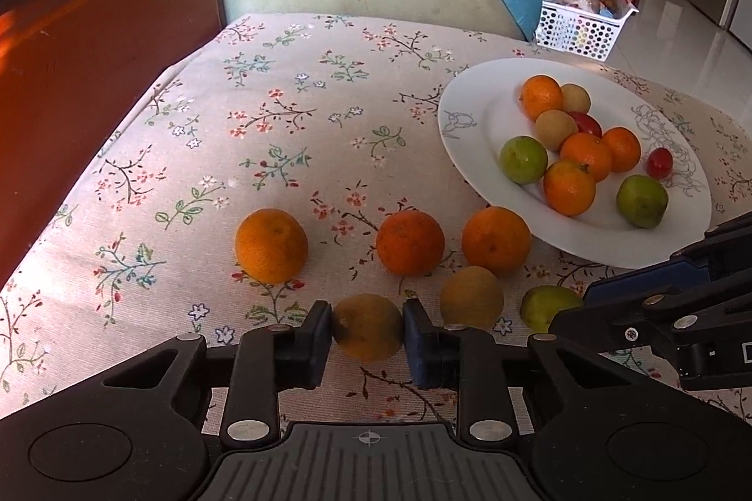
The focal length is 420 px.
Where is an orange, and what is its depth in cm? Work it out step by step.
Pixel: (269, 238)
Edge pixels: (244, 219), (297, 273)
Size in the image = sqrt((297 - 244)^2 + (273 - 219)^2) = 76 px
Actual size: about 3.5 cm
Depth = focal length * actual size / size in the image = 420 * 3.5 / 76 = 19.3 cm
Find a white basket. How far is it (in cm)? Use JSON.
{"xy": [565, 29], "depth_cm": 109.1}
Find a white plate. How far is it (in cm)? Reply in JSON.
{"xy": [479, 116], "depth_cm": 26.5}
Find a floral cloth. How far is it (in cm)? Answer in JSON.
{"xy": [313, 116], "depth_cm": 27.9}
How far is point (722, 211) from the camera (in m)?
0.23
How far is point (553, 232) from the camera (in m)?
0.20
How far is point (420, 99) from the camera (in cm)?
29.5
